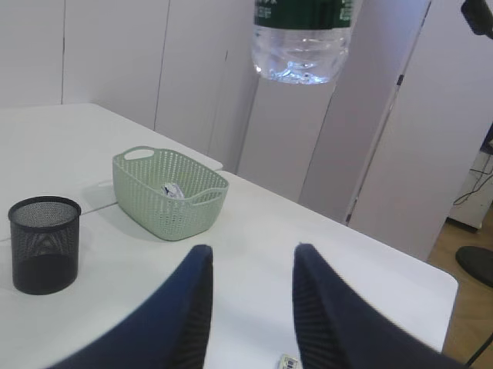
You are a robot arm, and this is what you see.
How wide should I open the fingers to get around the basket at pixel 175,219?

8.3 in

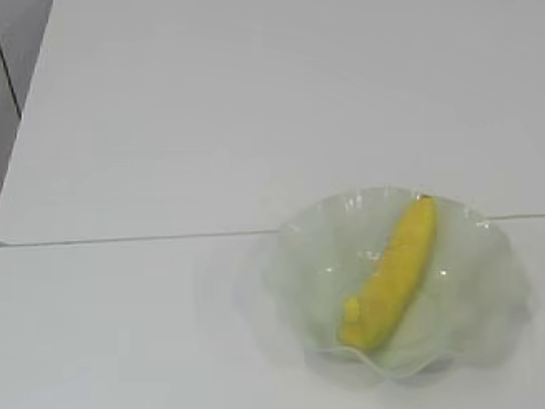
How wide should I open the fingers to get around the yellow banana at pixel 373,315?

1.5 in

